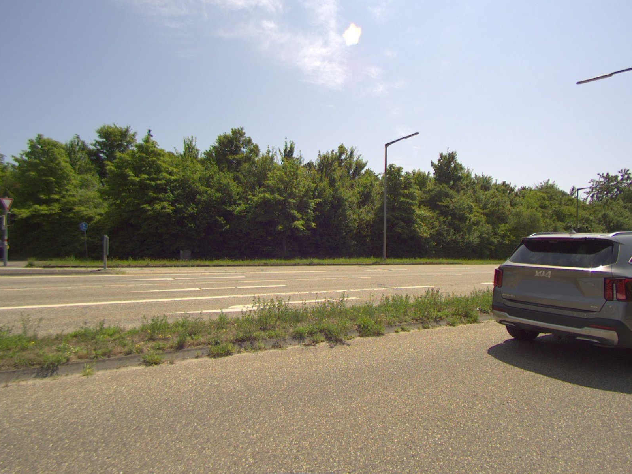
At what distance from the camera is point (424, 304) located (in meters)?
7.46

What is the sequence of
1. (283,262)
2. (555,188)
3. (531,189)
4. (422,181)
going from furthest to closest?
(555,188) → (531,189) → (422,181) → (283,262)

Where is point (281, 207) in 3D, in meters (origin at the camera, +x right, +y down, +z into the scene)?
(-2.66, -2.14, 29.28)

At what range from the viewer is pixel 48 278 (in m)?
12.7

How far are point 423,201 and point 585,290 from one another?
125ft

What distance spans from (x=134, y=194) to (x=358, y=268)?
17.2 m

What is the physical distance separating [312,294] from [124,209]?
21.3 meters

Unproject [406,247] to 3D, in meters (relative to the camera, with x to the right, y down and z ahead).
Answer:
(8.51, 0.99, 37.04)

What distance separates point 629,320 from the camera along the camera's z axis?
4563mm

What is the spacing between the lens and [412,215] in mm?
33741

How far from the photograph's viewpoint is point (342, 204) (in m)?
33.5

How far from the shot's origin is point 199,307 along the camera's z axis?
324 inches

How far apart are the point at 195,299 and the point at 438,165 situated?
42681 mm

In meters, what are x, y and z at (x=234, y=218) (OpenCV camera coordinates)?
(-6.28, -1.39, 29.64)

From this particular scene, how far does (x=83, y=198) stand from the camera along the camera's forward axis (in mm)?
30989

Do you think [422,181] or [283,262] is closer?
[283,262]

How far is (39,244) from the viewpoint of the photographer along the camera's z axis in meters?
30.5

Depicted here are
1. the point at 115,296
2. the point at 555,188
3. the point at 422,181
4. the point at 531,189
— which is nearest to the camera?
the point at 115,296

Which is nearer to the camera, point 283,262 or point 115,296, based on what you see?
point 115,296

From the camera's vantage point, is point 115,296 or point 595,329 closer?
point 595,329

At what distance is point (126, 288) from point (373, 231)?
26.0m

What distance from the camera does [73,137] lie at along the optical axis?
120ft

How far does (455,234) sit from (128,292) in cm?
3400
